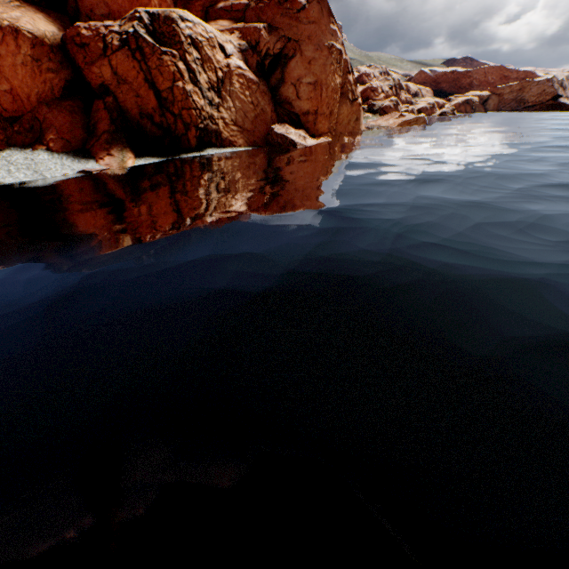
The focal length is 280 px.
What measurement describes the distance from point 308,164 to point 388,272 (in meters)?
22.5

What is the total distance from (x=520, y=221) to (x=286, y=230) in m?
13.2

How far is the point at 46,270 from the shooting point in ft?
43.2

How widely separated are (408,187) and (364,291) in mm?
15534

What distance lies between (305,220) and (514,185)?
1743 centimetres

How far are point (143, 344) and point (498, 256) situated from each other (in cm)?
1496

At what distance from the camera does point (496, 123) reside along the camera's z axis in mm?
58250

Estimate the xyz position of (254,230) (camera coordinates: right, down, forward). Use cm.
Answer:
(-171, -308, 1631)

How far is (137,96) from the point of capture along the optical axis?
1414 inches

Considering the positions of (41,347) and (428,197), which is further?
(428,197)

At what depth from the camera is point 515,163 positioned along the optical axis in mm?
28047

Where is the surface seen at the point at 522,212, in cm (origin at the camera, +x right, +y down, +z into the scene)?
(1430, -430, 1711)

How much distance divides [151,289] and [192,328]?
337cm

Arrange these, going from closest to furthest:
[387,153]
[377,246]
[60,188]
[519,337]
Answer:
[519,337] < [377,246] < [60,188] < [387,153]

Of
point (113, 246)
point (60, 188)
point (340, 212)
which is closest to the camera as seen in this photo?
point (113, 246)

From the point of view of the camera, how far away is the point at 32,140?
33.8m

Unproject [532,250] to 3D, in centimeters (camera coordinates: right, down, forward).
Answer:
(1151, -159, 1323)

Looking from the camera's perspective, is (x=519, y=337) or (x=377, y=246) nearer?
(x=519, y=337)

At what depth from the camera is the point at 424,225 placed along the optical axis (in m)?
16.0

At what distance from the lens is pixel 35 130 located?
111ft

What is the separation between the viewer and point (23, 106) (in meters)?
35.3

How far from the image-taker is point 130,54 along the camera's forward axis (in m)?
34.2

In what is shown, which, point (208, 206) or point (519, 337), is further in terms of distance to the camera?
point (208, 206)
